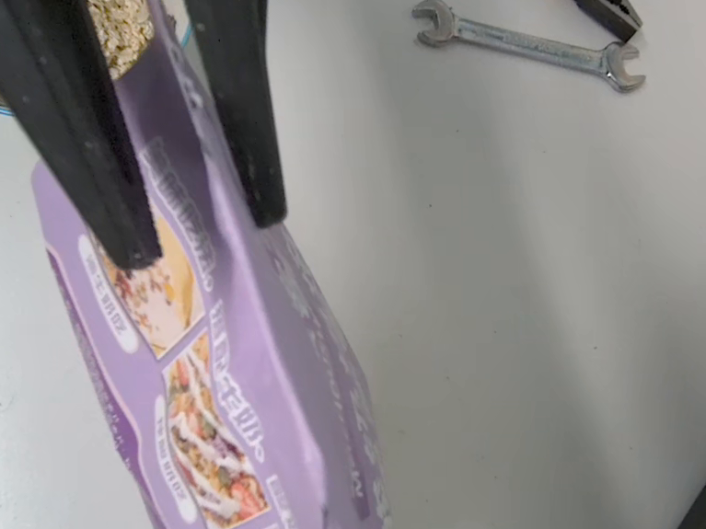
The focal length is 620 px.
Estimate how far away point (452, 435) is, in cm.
32.2
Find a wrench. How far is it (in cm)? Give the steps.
Location: (601, 63)
Edge pixels: (434, 22), (624, 67)
Span in the image = √((624 − 434)² + (67 − 22)²) = 195 px
Physical span ≈ 12.3 cm
Depth = focal length × physical span / span in the image = 620 × 12.3 / 195 = 39.1 cm
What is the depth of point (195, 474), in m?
0.138
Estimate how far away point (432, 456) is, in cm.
31.7
